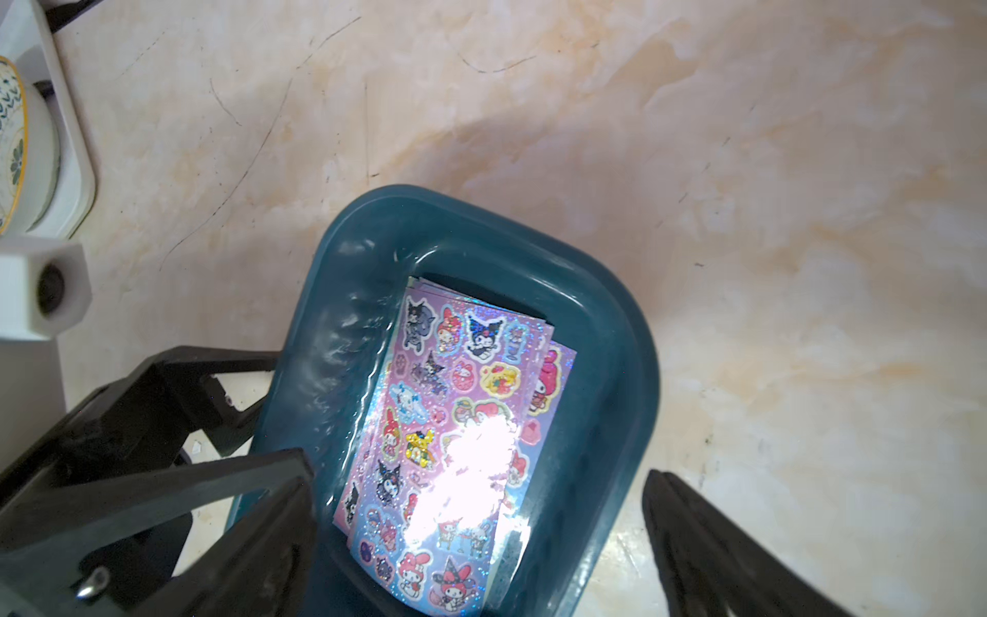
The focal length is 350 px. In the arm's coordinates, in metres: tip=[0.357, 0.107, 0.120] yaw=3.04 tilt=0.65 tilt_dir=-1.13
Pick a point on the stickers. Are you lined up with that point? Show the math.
Stickers: at (458, 417)
Spot straight below the gripper: (549, 412)
Offset right in the image ≈ -0.052 m
Offset up in the image ≈ -0.007 m
Image right, in the arm's axes = (cos(yaw), sin(yaw)) = (cos(3.04), sin(3.04)) = (-0.995, 0.101)
Image up, in the arm's axes = (-sin(yaw), cos(yaw)) = (-0.101, -0.995)
Move = offset right * image right + offset up * image up = -0.052 * (-0.995, 0.101) + (-0.007) * (-0.101, -0.995) = (0.052, 0.002) m
Target = tip + move = (0.357, 0.107) + (0.052, 0.002) = (0.409, 0.109) m
Distance to move = sqrt(0.052^2 + 0.002^2) = 0.052 m
Lined up (within 0.02 m)? 0.052 >= 0.02, so no
